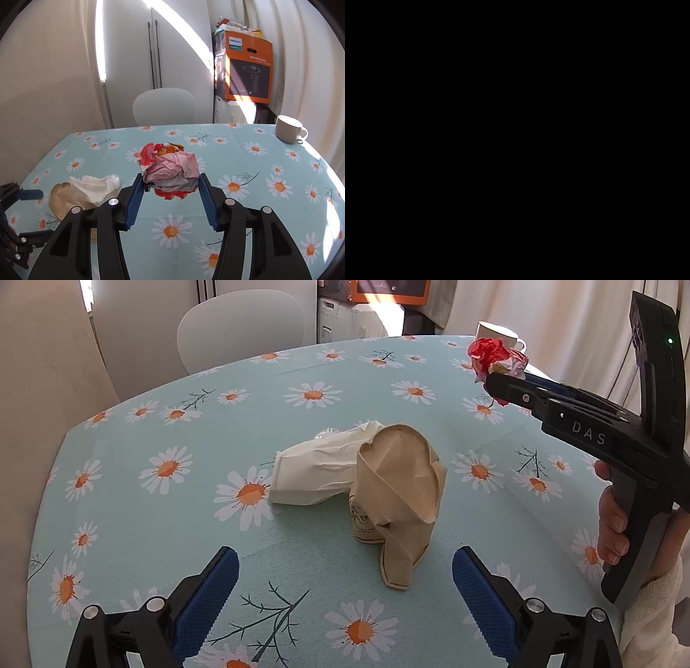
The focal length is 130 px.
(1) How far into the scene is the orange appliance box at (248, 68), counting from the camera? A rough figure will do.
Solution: ~714 mm
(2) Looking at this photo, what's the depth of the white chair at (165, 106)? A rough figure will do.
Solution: ~806 mm
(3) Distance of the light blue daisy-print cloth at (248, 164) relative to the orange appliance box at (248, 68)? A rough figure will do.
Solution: ~838 mm
